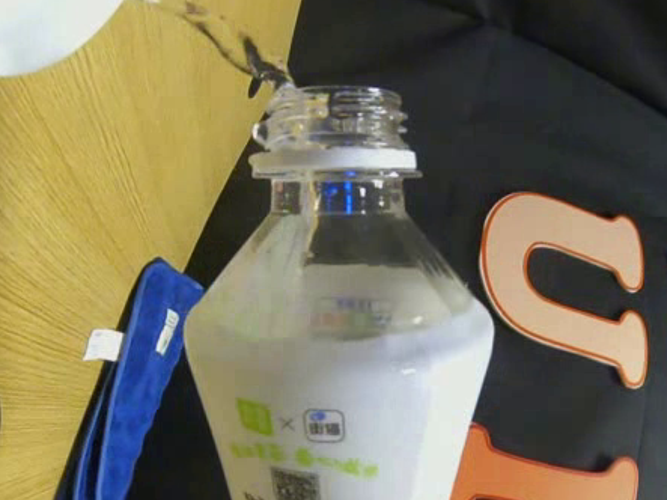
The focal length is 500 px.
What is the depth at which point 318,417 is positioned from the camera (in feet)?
0.210

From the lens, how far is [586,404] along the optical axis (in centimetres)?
53.0

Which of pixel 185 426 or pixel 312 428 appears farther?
pixel 185 426

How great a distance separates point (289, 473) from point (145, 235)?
1.297 feet

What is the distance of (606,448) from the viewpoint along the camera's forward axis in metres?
0.508

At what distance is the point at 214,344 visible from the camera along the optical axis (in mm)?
71

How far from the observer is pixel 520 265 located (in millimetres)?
610

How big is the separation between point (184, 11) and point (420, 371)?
1.189 feet

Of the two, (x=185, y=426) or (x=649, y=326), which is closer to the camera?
(x=185, y=426)

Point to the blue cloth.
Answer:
(119, 416)

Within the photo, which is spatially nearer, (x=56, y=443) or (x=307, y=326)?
(x=307, y=326)

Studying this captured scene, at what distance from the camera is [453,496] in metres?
0.449

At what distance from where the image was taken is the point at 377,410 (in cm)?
6.5

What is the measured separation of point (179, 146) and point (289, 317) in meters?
0.408

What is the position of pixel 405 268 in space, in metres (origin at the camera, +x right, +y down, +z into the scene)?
(0.011, 0.003, 0.076)

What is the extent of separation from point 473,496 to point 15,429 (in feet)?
1.514

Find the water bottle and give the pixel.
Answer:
[341, 407]

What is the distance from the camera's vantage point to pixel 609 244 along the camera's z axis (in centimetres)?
66.3

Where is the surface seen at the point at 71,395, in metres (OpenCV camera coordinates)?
(-0.223, 0.132, 0.346)
